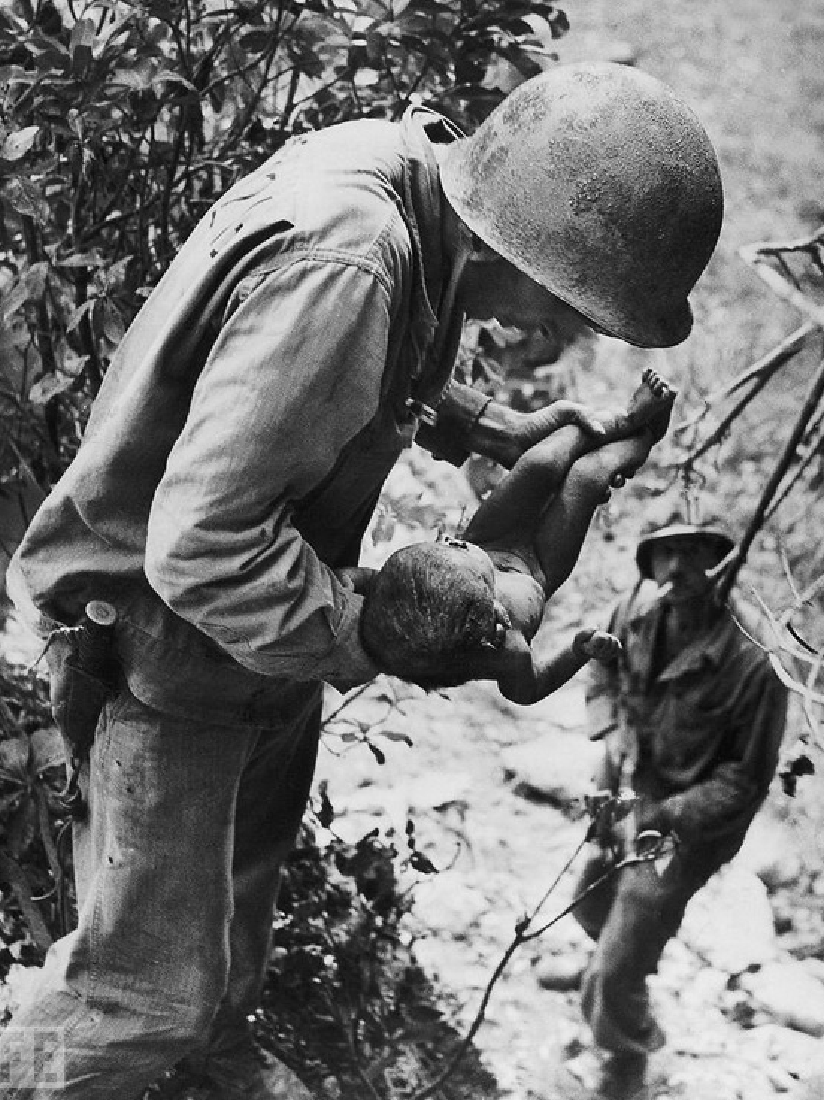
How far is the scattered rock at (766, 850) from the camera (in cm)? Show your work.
Opposite edges: (749, 828), (799, 877)
Actual span ≈ 18.8 cm
Apparent span = √((799 − 749)² + (877 − 828)²) = 70 px
Focal length ≈ 1540 px
Distance = focal length × actual span / apparent span = 1540 × 18.8 / 70 = 413.6 cm
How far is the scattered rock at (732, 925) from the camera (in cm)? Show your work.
Opposite edges: (731, 862), (731, 974)
Actual span ≈ 28.4 cm
Apparent span = 974 − 862 = 112 px
Distance = focal length × actual span / apparent span = 1540 × 28.4 / 112 = 390.5 cm
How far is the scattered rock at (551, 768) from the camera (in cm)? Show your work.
Opposite edges: (502, 766), (601, 766)
Actual span ≈ 26.7 cm
Apparent span = 601 − 502 = 99 px
Distance = focal length × actual span / apparent span = 1540 × 26.7 / 99 = 415.3 cm
